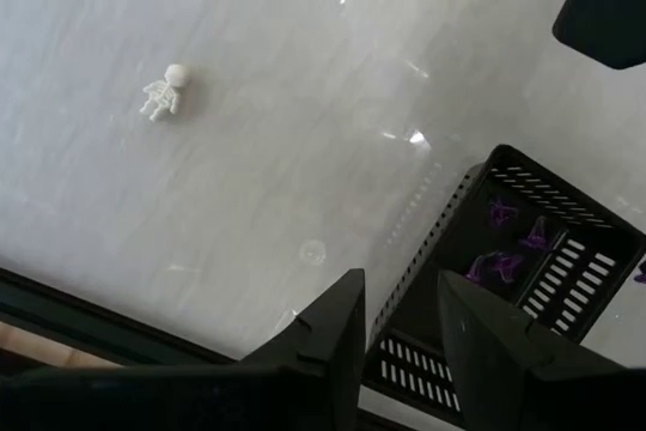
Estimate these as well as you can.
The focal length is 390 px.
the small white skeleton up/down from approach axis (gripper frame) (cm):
4 up
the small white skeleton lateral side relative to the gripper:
left
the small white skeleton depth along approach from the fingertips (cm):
13
